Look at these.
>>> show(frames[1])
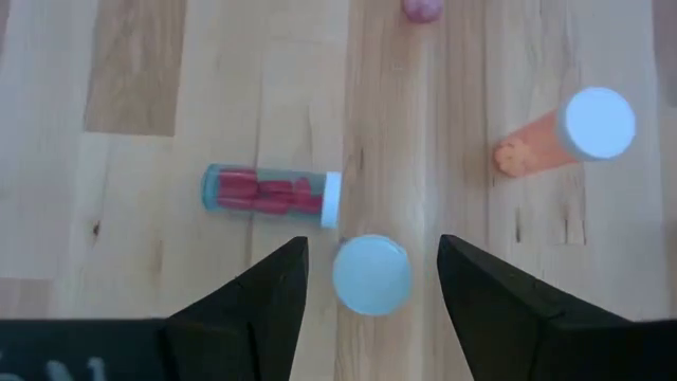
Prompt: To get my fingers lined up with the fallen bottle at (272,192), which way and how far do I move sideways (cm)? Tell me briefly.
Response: Approximately 4.4 centimetres to the left.

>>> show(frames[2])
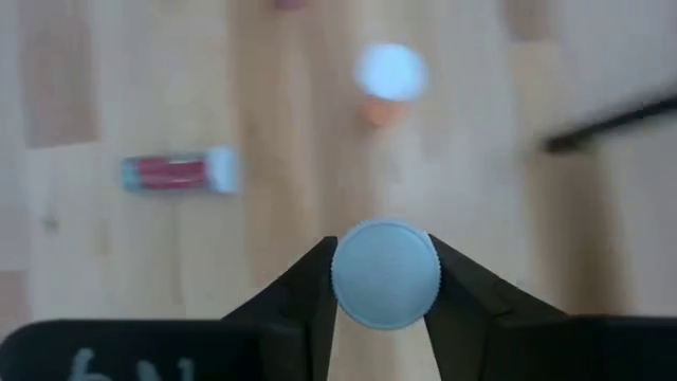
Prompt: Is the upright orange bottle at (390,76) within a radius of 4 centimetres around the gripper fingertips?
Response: Nope.

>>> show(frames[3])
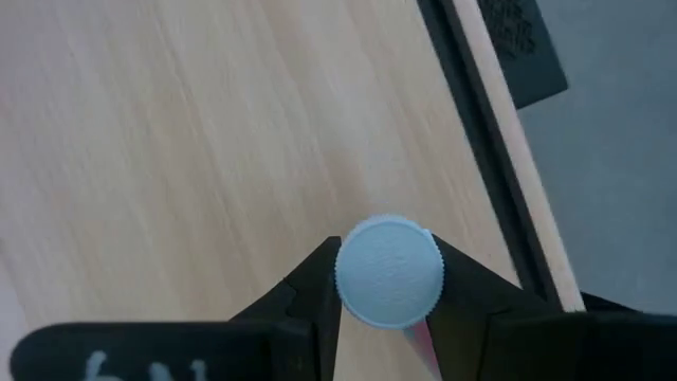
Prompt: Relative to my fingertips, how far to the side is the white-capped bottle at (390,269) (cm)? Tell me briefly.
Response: About 0.1 centimetres to the right.

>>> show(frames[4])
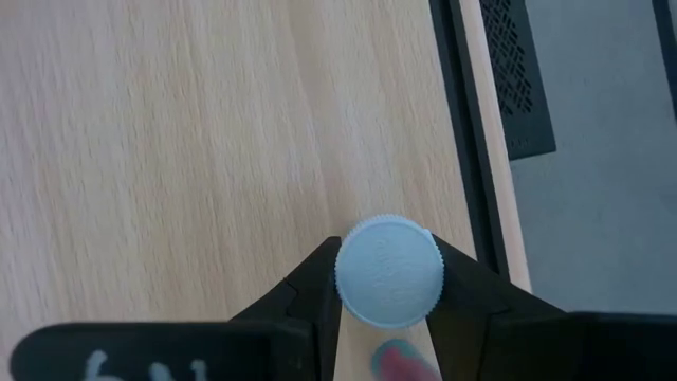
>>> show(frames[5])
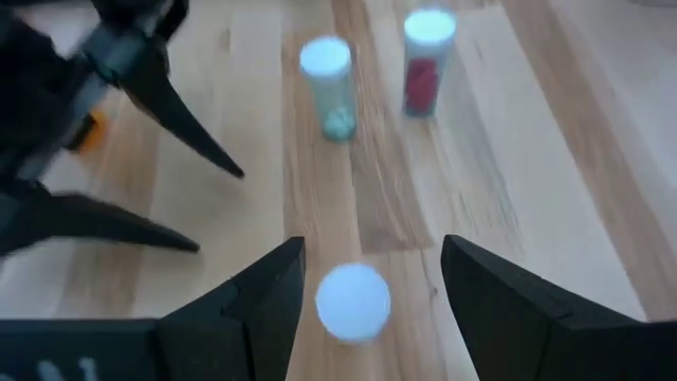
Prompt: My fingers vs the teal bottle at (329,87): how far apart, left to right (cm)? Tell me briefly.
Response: Close to 1.8 centimetres to the left.

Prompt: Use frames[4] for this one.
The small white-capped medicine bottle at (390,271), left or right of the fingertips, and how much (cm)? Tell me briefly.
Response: Around 0.1 centimetres to the right.

